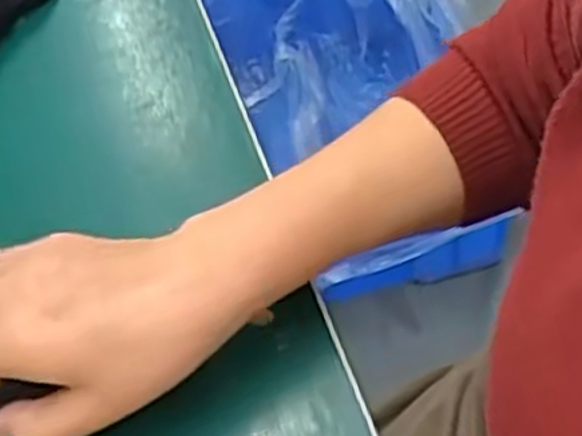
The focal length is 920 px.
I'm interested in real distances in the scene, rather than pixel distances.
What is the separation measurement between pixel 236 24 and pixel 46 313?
1.221 metres

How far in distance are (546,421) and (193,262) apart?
18.0 cm

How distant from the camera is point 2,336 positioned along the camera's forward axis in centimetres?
37.9

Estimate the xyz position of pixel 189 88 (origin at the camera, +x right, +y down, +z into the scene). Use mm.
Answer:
(-61, -78, 555)

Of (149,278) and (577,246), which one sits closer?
(577,246)

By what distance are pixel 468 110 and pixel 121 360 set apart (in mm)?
197

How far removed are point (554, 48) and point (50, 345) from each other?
0.784 ft

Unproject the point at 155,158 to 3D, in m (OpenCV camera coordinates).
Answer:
(-0.080, -0.036, 0.553)

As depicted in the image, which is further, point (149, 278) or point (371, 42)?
point (371, 42)

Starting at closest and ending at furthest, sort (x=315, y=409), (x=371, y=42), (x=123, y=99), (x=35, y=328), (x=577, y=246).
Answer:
(x=577, y=246) → (x=35, y=328) → (x=315, y=409) → (x=123, y=99) → (x=371, y=42)

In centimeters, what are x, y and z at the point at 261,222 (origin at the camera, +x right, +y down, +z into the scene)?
(-1.3, 0.2, 40.8)

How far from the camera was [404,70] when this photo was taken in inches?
62.11

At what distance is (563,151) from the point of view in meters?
0.278

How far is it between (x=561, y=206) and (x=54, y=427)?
0.754ft

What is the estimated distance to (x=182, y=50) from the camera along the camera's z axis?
0.577 m

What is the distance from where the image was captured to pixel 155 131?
0.553 m

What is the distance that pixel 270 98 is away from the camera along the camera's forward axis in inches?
61.96

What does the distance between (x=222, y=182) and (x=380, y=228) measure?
0.150 m

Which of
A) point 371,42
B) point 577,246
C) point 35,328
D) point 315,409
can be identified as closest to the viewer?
point 577,246

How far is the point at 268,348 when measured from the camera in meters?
0.448

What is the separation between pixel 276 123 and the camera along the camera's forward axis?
1.565 metres

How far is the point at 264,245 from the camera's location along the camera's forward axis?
1.323ft
